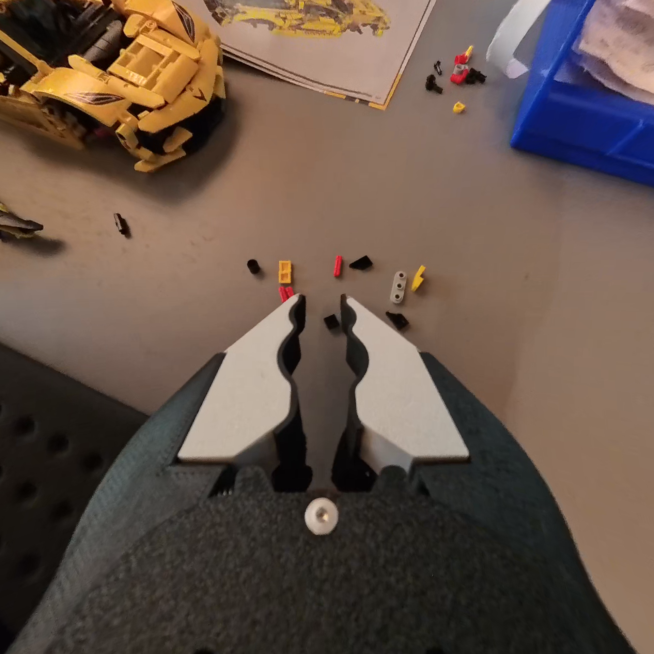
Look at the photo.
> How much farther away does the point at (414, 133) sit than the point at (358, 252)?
32 mm
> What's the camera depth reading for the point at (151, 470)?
61 mm
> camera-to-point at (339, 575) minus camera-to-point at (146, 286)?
-147 mm
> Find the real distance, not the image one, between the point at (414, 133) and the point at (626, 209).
171 mm
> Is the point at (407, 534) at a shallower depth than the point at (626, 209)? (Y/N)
Y
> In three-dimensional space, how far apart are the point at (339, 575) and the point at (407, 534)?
13 mm
